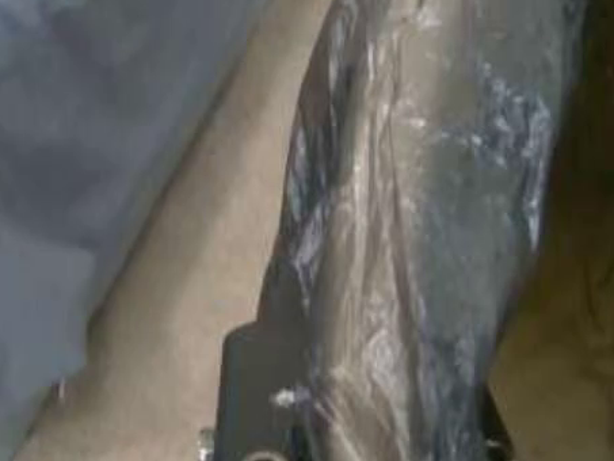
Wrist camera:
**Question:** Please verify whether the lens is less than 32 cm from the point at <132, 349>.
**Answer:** No

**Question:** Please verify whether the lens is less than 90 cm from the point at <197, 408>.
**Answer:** Yes

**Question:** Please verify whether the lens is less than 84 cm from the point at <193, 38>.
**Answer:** Yes

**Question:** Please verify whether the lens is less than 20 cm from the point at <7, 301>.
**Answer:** No

